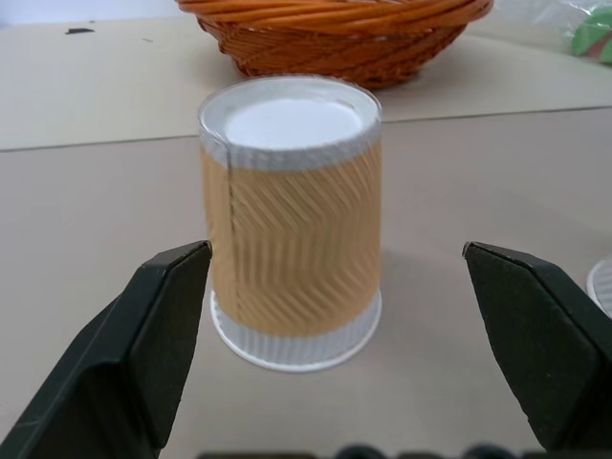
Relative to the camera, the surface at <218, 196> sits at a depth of 0.105 m.
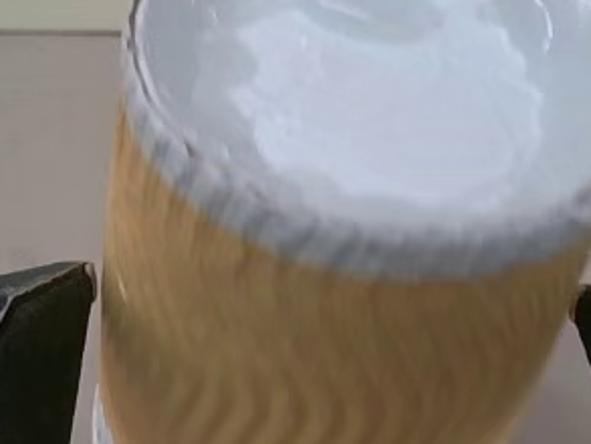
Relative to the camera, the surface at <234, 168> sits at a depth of 0.074 m.
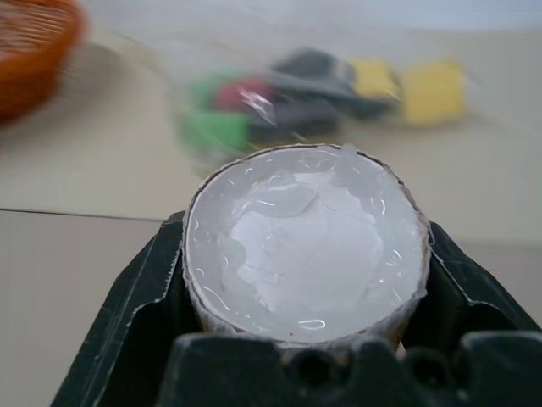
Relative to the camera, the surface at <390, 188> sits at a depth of 0.074 m.
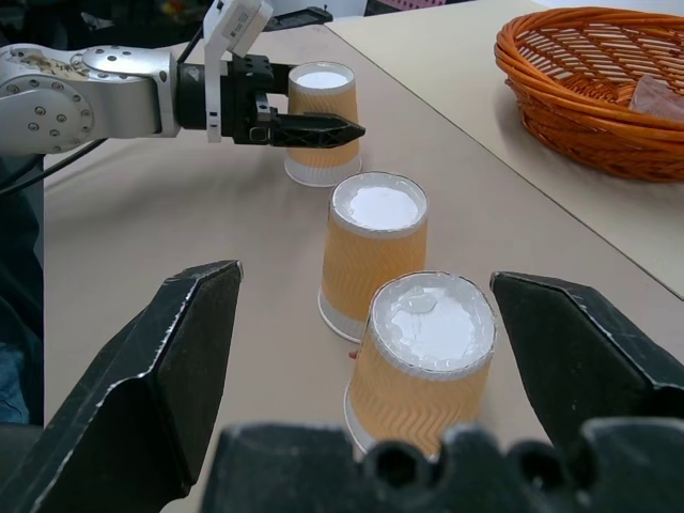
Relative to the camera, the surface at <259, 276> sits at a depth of 0.296 m.
